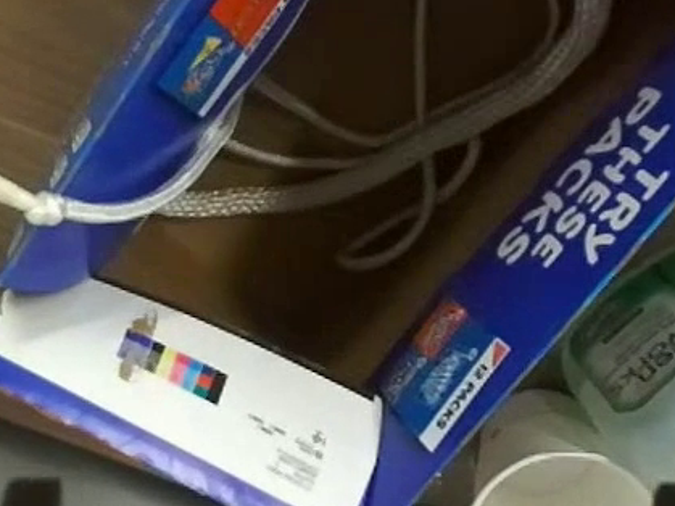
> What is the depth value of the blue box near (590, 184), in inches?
17.4
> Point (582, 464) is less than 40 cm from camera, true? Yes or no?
No
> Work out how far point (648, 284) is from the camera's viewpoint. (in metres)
0.620
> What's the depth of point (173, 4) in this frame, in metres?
0.373
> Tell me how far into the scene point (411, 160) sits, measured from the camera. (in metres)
0.599
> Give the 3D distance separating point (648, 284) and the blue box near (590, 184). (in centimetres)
19.3
